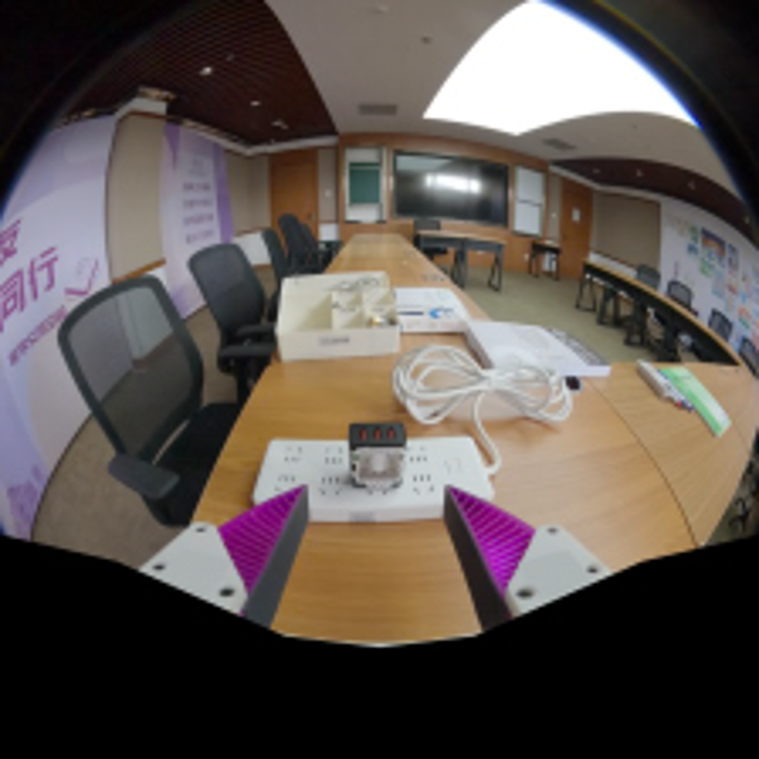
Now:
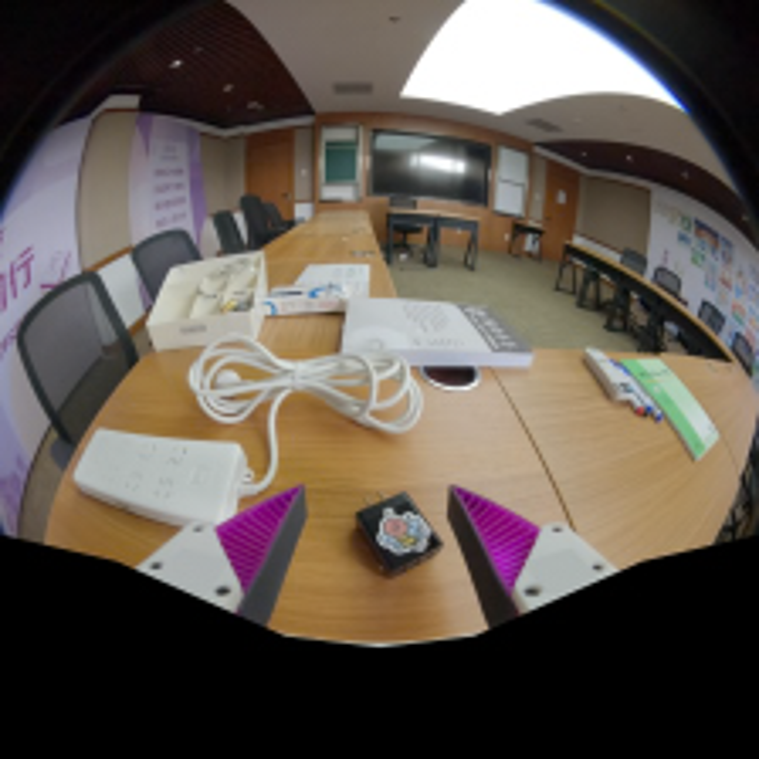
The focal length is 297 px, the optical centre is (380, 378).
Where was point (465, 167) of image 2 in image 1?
[482, 188]
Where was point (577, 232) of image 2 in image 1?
[593, 249]
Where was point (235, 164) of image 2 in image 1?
[259, 183]
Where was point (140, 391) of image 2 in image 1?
[292, 399]
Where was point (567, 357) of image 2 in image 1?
[626, 368]
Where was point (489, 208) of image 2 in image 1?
[509, 228]
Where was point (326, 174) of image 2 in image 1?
[351, 195]
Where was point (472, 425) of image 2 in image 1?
[592, 416]
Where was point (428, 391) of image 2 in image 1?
hidden
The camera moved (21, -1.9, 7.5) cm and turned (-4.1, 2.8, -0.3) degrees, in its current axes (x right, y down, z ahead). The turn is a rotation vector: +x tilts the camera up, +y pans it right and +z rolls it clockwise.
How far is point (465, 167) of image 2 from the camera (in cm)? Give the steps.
Match in image 1: (482, 188)
Lens distortion: too large to triangulate
Depth ≈ 421.9 cm
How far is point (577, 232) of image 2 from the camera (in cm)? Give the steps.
Match in image 1: (593, 249)
Lens distortion: too large to triangulate
Depth ≈ 504.1 cm
